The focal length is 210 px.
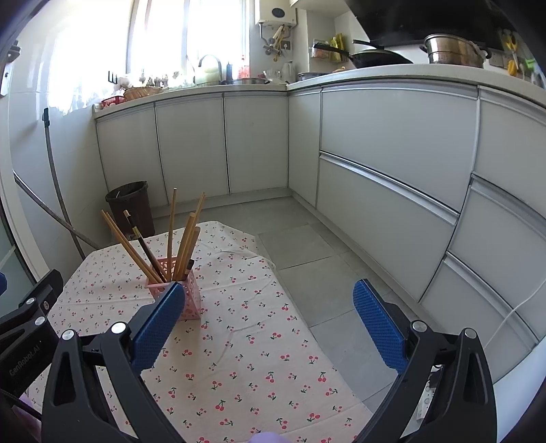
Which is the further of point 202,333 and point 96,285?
point 96,285

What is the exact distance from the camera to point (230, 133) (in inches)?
45.07

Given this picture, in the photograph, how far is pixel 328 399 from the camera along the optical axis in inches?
8.19

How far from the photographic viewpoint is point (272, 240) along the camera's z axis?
3.404 ft

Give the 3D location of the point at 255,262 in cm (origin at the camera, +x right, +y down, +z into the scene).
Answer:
(-3.3, 8.9, 48.9)

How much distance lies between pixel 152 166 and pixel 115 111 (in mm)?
432

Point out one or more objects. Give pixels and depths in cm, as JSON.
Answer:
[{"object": "floor", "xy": [307, 259], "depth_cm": 89.5}, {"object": "holder", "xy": [189, 293], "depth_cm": 31.0}]

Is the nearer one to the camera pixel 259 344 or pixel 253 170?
pixel 259 344

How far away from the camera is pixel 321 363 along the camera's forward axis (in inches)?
10.38

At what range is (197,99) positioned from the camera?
38.71 inches

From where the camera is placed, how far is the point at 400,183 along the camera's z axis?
0.550 meters

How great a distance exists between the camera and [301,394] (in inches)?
8.69

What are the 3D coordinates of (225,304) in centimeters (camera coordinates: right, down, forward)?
(-8.5, 15.1, 37.7)

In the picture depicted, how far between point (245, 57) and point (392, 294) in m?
1.930

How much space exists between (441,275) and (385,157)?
40.9cm

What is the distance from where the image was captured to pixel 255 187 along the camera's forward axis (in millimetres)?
1373

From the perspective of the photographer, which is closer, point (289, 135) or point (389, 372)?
point (389, 372)

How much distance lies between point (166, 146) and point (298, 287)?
1.025m
